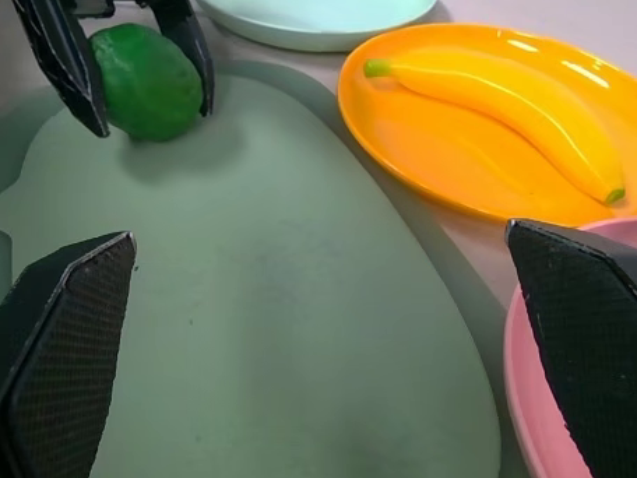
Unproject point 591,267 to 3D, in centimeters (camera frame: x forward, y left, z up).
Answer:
(8.0, -3.8, -0.4)

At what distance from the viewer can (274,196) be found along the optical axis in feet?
0.892

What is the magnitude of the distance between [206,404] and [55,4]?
18.7 cm

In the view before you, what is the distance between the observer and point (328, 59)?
14.43 inches

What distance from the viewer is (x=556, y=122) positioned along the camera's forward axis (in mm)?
312

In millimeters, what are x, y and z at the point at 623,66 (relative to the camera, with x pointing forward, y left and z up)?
(398, -213, 121)

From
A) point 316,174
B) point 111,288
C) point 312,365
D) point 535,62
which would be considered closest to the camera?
point 111,288

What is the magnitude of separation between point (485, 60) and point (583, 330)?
30.2cm

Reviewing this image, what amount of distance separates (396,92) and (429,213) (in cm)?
10.4

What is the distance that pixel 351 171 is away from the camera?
11.42 inches

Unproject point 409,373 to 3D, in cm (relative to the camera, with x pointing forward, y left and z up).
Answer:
(21.4, -3.4, -5.1)

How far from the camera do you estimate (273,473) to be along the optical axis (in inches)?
7.23

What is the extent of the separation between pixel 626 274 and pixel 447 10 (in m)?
0.416

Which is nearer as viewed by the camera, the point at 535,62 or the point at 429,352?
the point at 429,352

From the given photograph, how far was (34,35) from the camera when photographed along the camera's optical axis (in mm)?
245

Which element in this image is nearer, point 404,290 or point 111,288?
point 111,288

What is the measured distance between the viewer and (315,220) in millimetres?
264

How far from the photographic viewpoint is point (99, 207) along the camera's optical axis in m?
0.253

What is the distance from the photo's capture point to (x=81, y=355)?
2.86 inches

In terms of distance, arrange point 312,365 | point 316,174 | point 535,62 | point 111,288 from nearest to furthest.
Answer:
point 111,288 < point 312,365 < point 316,174 < point 535,62

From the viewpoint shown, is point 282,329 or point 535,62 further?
point 535,62

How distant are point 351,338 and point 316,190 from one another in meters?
0.086

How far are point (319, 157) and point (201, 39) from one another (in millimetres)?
94
